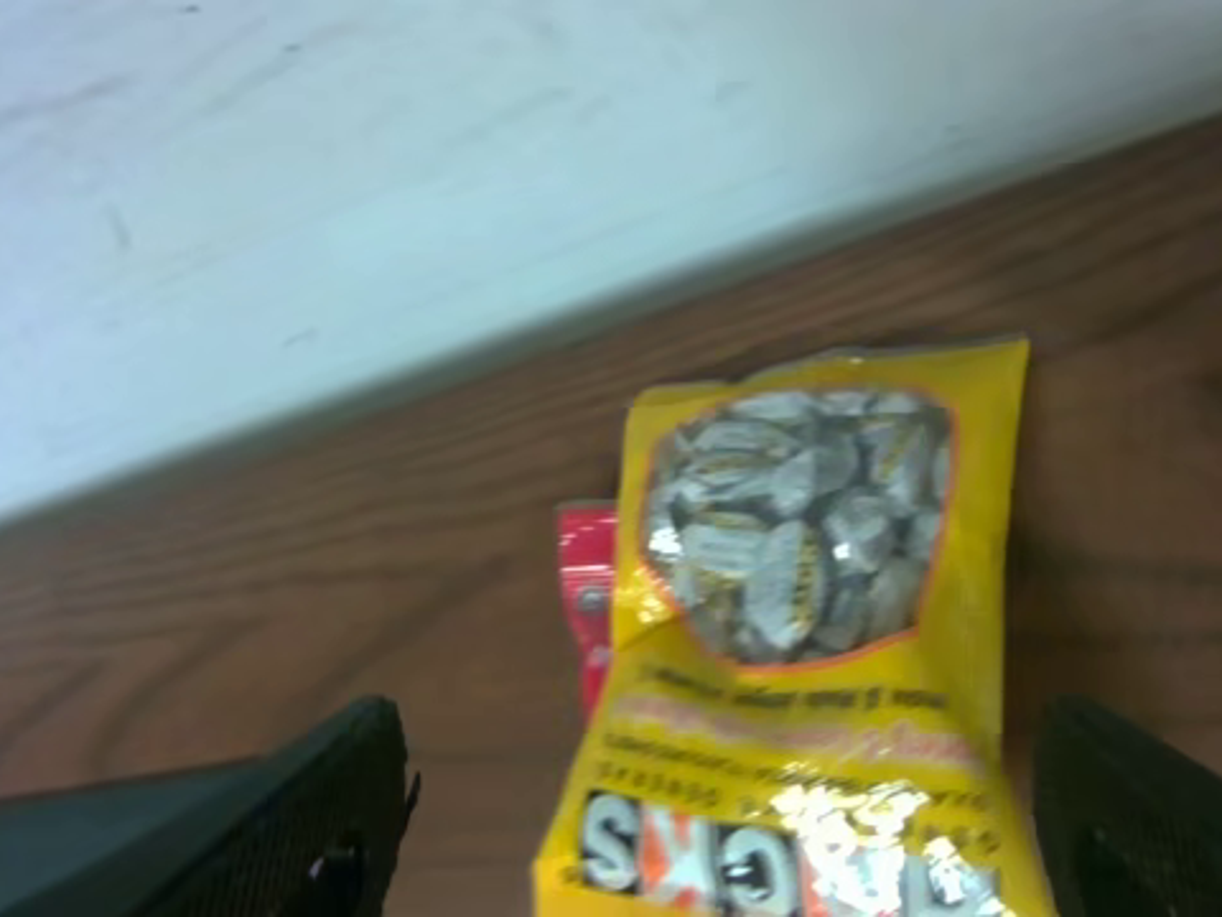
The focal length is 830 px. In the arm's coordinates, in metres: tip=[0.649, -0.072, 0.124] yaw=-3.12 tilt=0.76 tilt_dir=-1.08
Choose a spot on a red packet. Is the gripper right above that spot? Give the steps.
Red packet: at (589, 518)
Where the gripper would land: (860, 714)
Offset right in the picture ≈ -0.084 m
Offset up in the picture ≈ 0.049 m
Picture right, in the arm's axes = (cos(yaw), sin(yaw)) = (cos(-3.12), sin(-3.12)) = (-1.000, -0.022)
Picture up, in the arm's axes = (-sin(yaw), cos(yaw)) = (0.022, -1.000)
Move = offset right × picture right + offset up × picture up = -0.084 × (-1.000, -0.022) + 0.049 × (0.022, -1.000) = (0.085, -0.047) m
Goal = tip + move = (0.649, -0.072) + (0.085, -0.047) = (0.734, -0.119) m
Distance to move = √(0.085² + (-0.047)²) = 0.097 m
Lined up (within 0.02 m)? 0.097 ≥ 0.02, so no
